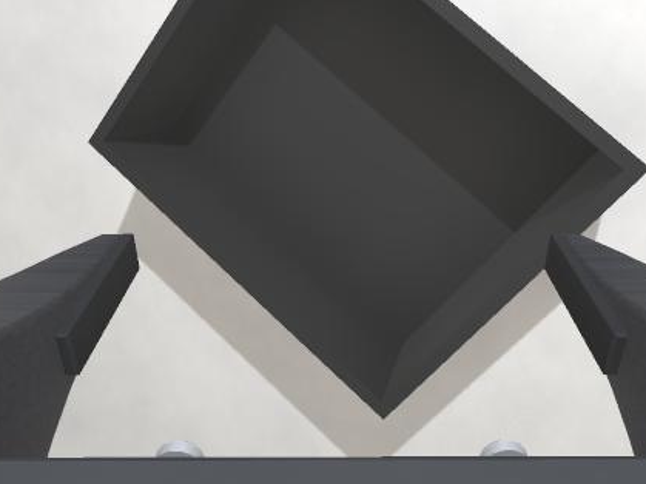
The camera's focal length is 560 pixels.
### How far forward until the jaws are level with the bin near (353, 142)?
14.4 centimeters.

